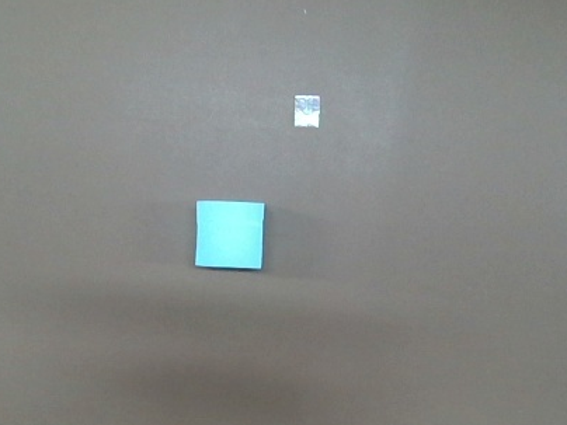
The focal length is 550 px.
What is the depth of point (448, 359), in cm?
57.3
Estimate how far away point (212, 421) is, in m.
0.597
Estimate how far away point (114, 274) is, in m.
0.572
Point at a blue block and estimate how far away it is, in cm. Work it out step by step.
Pixel: (230, 225)
Endpoints: (229, 268), (231, 201)
Size in pixels = sqrt((231 - 229)**2 + (268 - 201)**2) = 67 px
True size ~ 6.5 cm
Depth = focal length * true size / size in pixels = 550 * 6.5 / 67 = 53.4 cm
